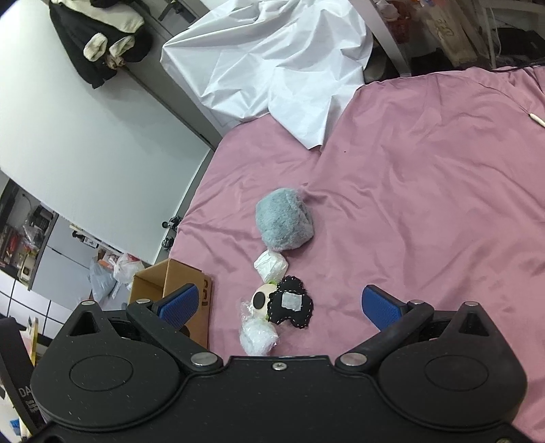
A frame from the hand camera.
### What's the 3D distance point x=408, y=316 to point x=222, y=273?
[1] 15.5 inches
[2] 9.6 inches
[1]

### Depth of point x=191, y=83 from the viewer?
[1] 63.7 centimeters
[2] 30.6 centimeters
[1]

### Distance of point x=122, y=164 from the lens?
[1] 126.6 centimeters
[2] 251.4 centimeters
[1]

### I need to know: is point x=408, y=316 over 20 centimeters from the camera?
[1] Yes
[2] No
[2]

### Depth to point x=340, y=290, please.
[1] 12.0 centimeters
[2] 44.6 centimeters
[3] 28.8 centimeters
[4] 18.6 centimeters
[3]

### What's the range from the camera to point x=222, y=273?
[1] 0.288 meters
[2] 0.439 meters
[2]

